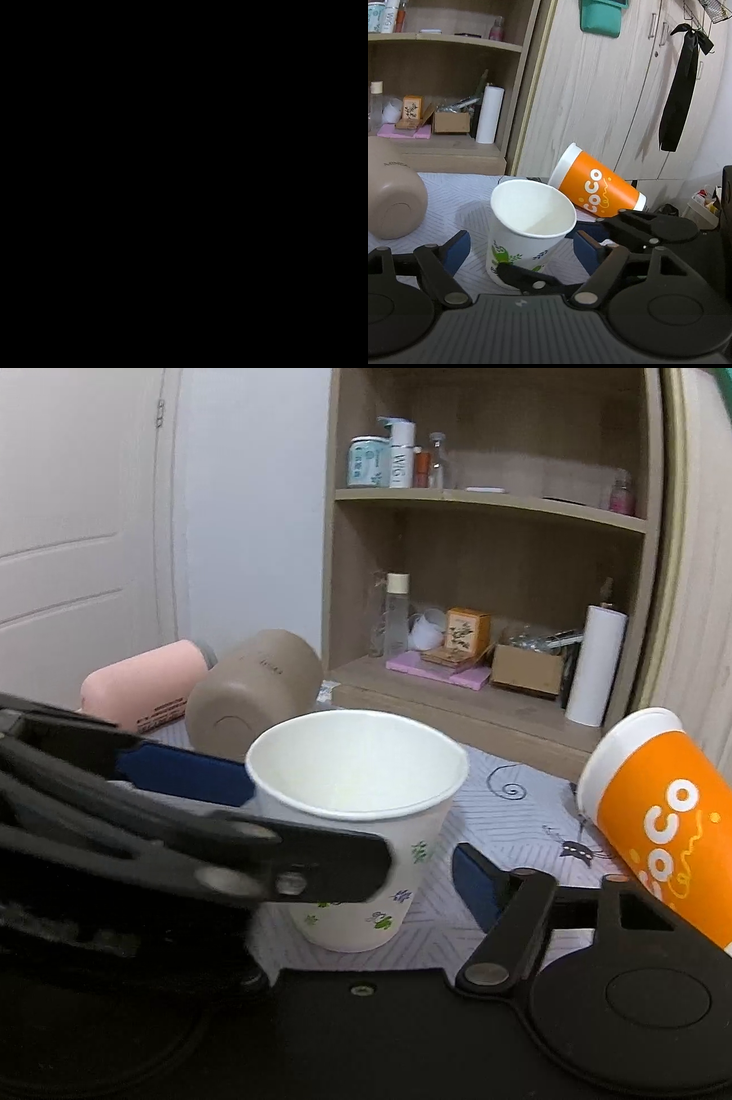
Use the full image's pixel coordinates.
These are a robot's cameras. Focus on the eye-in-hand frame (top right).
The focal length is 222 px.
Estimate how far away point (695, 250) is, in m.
0.112
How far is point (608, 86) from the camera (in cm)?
58.9
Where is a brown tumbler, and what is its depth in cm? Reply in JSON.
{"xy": [386, 189], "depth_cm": 16.3}
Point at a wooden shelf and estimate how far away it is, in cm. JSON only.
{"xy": [434, 82], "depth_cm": 73.3}
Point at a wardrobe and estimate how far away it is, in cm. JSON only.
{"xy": [620, 89], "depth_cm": 60.6}
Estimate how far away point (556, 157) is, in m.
0.669
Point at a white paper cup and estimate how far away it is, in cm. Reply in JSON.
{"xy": [525, 237], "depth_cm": 14.0}
